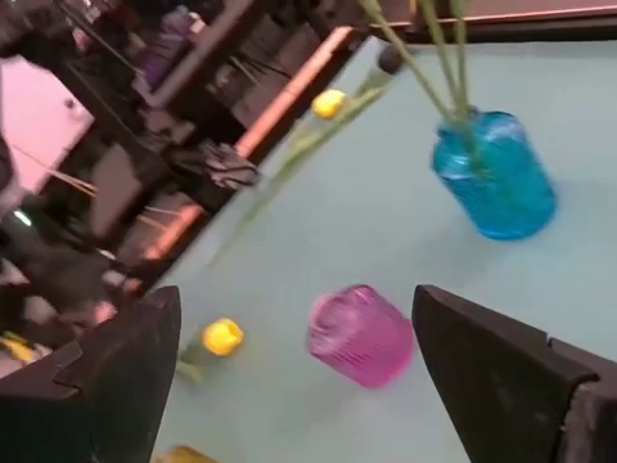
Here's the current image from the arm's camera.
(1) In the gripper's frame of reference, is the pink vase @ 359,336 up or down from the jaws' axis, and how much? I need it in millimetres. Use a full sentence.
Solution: In the gripper's own frame, the vertical correction needed to align with the pink vase @ 359,336 is 121 millimetres down.
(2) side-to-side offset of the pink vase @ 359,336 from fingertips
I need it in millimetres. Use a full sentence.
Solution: Centering the tool tip on the pink vase @ 359,336 calls for a sideways translation of 57 millimetres to the right.
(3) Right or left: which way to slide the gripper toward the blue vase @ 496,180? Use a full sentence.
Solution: To bring the tool in line with the blue vase @ 496,180, nudge it right.
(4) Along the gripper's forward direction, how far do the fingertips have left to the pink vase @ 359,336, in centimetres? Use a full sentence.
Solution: The remaining forward travel before the fingers are even with the pink vase @ 359,336 is 16.2 centimetres.
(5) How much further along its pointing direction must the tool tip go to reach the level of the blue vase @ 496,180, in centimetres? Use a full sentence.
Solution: Along the tool axis, the blue vase @ 496,180 sits beyond the tool tip by 19.1 centimetres.
